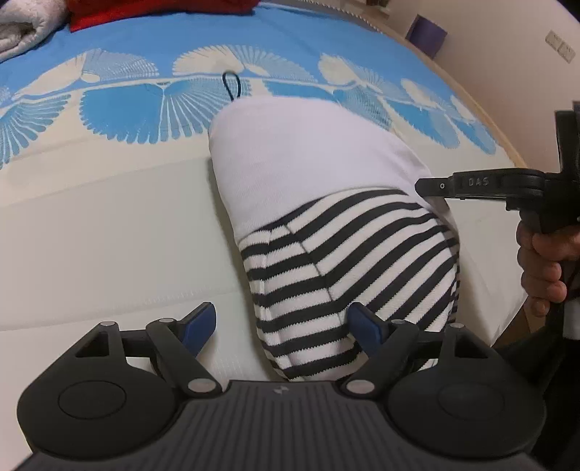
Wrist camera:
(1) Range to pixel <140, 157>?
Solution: 0.259 m.
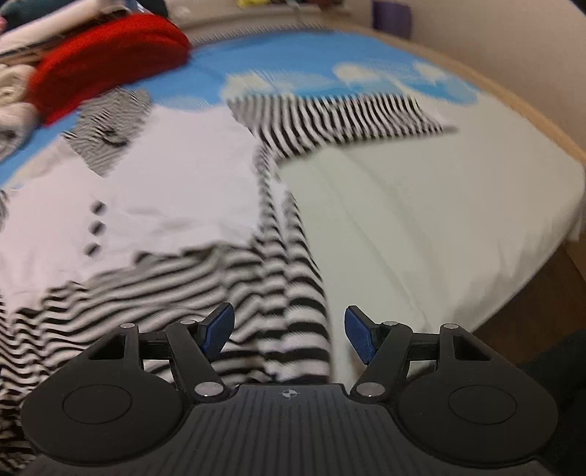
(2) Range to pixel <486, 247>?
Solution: 0.256 m.
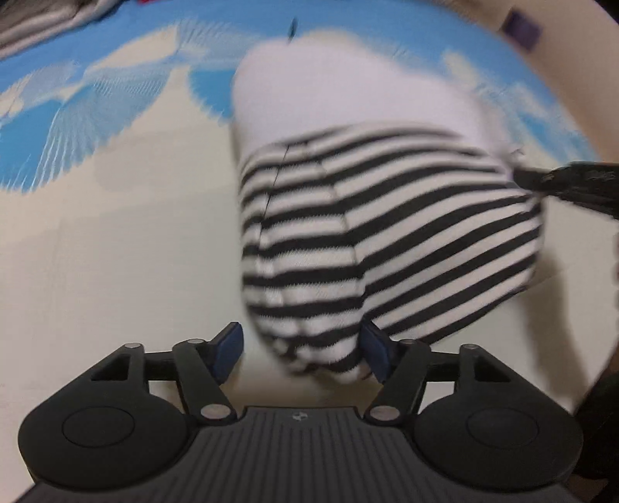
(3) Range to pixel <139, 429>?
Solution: 0.047 m.
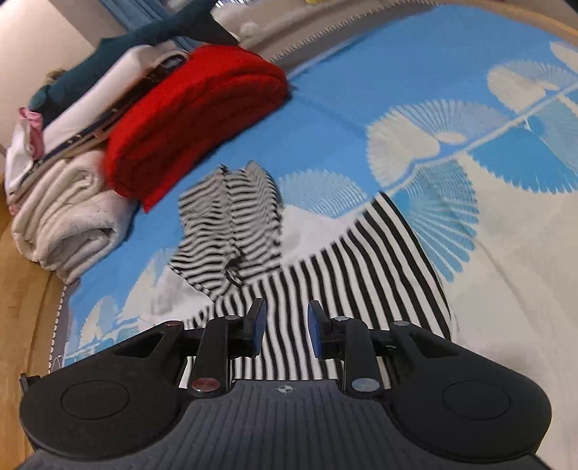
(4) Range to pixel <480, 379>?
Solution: 0.049 m.
